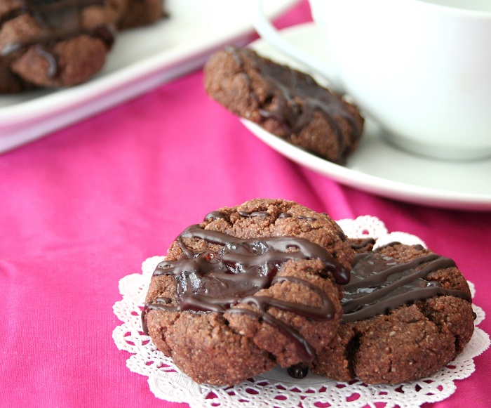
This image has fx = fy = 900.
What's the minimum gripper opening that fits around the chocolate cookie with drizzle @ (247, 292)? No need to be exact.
My estimate is 0.06 metres.
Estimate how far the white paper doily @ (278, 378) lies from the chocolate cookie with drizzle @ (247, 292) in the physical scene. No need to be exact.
They're about 0.03 metres apart.
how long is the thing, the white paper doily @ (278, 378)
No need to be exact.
Approximately 0.11 metres.
